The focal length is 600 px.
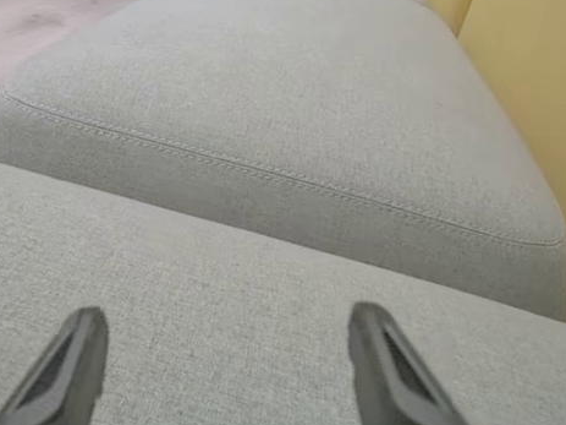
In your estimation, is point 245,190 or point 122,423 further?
point 245,190

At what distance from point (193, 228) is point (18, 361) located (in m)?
0.141

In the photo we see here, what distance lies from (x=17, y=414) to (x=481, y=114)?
70.5 centimetres

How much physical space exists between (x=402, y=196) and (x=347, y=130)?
0.086 meters

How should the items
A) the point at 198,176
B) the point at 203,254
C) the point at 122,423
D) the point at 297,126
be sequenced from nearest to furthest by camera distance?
the point at 122,423
the point at 203,254
the point at 198,176
the point at 297,126

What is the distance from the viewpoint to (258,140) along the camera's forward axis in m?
0.515

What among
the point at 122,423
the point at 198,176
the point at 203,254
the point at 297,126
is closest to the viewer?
the point at 122,423

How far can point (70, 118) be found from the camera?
1.633 feet

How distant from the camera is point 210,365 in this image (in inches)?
8.25

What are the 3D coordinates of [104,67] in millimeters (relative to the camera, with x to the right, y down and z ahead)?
(-163, -131, 551)

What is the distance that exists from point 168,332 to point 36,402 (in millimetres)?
142

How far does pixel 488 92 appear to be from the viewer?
837 mm

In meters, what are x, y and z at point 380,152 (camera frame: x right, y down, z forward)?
(0.083, -0.050, 0.540)

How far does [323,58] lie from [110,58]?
0.804ft

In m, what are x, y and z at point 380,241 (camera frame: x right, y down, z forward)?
(0.078, 0.024, 0.496)

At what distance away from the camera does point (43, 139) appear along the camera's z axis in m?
0.493

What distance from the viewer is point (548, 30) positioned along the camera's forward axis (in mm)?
887

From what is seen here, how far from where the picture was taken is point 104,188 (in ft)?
1.611

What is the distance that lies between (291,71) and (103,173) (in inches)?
9.19

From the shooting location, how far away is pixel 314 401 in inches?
8.21

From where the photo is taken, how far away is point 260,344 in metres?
0.229

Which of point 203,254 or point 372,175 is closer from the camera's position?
point 203,254
